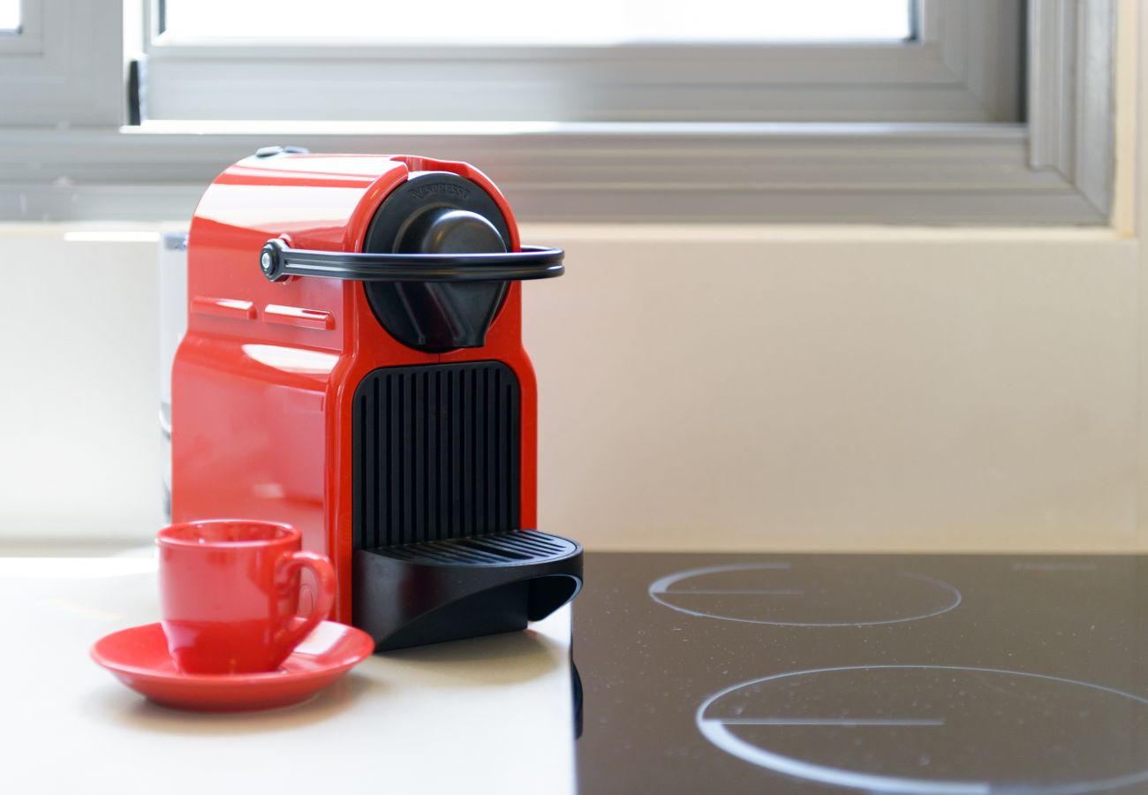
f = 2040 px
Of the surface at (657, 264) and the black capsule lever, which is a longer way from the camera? Of the surface at (657, 264) and the black capsule lever, the one sitting further away is the surface at (657, 264).
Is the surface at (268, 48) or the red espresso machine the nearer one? Weighing the surface at (268, 48) against the red espresso machine for camera distance, the nearer is the red espresso machine.
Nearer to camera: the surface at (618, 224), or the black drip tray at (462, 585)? Comparing the surface at (618, 224) and the black drip tray at (462, 585), the smaller distance from the camera belongs to the black drip tray at (462, 585).
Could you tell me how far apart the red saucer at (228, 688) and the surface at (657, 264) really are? Measured point to point, the red saucer at (228, 688) and the surface at (657, 264) are 494 mm apart.
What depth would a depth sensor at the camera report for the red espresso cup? As far as I can tell, the red espresso cup is 877 mm from the camera.
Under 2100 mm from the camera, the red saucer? Yes
